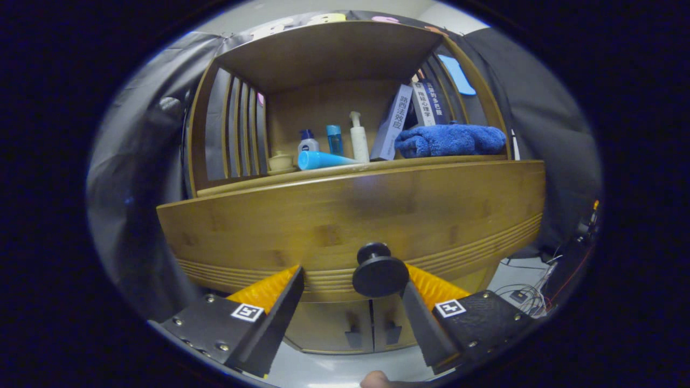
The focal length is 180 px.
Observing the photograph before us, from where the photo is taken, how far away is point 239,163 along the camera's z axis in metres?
0.353

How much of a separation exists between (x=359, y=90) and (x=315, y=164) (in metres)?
0.449

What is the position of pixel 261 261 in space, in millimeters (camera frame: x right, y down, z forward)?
(-84, 66, 147)

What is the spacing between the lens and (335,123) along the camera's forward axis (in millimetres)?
523

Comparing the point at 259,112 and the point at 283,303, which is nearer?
the point at 283,303

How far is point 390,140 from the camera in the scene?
376mm

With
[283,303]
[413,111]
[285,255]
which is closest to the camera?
[283,303]

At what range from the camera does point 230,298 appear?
74 millimetres

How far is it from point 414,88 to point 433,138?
27.7cm

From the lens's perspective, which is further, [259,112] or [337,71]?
[259,112]

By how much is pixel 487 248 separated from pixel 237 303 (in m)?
0.239

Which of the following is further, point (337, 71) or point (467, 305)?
point (337, 71)

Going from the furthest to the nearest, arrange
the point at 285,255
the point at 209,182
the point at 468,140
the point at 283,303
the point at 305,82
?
the point at 305,82 → the point at 209,182 → the point at 468,140 → the point at 285,255 → the point at 283,303

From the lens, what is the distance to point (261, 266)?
0.484ft

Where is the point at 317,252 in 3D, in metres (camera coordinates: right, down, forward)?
(-0.027, 0.051, 0.146)

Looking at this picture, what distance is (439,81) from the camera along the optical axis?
1.004 feet

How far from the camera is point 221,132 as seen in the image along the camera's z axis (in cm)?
28.3

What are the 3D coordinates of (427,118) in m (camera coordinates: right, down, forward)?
(0.194, -0.236, 0.360)

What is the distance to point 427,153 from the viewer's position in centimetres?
22.5

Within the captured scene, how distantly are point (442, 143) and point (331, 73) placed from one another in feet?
1.563

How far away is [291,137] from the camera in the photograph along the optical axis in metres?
0.532

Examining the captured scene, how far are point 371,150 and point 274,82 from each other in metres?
0.426

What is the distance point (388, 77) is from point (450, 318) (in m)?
0.710
